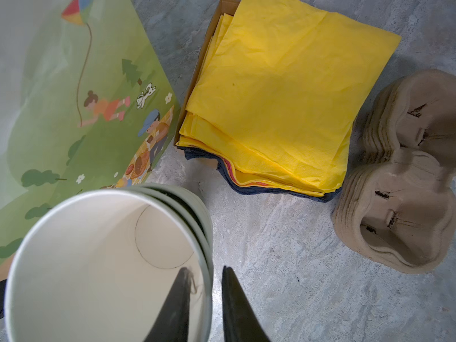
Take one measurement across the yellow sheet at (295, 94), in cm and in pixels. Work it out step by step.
Actual size ≈ 19.8 cm
Opposite edges: (210, 61), (354, 117)
Size in the image = √((354 − 210)² + (117 − 61)²) = 155 px
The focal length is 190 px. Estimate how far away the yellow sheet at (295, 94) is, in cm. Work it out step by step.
Distance from the camera = focal length × actual size ÷ size in the image = 190 × 19.8 ÷ 155 = 24.3 cm
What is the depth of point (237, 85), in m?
0.265
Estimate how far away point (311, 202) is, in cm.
29.4
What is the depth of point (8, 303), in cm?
7.9
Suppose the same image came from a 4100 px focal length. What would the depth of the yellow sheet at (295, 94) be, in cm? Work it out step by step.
Distance from the camera = focal length × actual size ÷ size in the image = 4100 × 19.8 ÷ 155 = 523.7 cm
